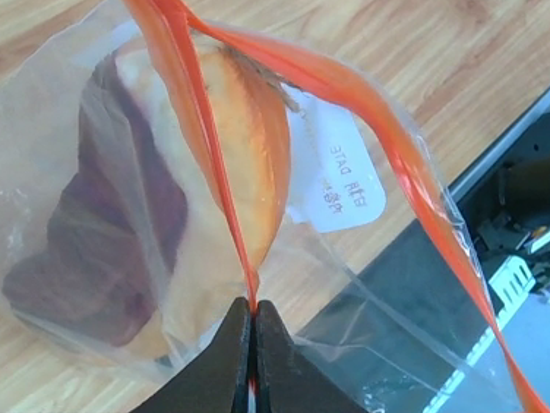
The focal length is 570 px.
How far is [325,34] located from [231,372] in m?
0.402

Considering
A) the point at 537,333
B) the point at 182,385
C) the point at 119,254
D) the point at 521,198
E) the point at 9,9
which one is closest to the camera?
the point at 182,385

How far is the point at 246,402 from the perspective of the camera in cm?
8.2

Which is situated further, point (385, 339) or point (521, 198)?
point (521, 198)

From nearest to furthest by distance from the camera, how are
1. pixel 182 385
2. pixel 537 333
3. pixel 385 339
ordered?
pixel 182 385
pixel 385 339
pixel 537 333

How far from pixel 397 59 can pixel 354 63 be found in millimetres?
46

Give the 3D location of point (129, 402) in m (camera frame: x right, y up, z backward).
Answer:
(-0.094, -0.125, -0.357)

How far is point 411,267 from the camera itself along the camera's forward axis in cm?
47.5

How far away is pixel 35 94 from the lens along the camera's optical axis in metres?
0.346

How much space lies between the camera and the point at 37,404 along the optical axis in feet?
1.088

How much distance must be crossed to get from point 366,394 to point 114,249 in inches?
9.24

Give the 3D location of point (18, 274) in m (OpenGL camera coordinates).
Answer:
(-0.152, -0.040, -0.329)

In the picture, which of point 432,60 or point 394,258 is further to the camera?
point 432,60

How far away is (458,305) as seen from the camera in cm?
49.2

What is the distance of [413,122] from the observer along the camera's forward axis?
1.616 feet

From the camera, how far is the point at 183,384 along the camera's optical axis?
0.088m

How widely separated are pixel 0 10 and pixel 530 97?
1.552 feet

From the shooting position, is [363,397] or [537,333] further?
[537,333]

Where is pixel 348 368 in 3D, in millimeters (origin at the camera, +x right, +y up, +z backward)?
(57, -126, -439)

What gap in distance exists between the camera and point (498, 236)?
1.681ft

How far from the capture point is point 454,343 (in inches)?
19.18

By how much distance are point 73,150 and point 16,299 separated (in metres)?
0.095

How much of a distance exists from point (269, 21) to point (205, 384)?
385 mm
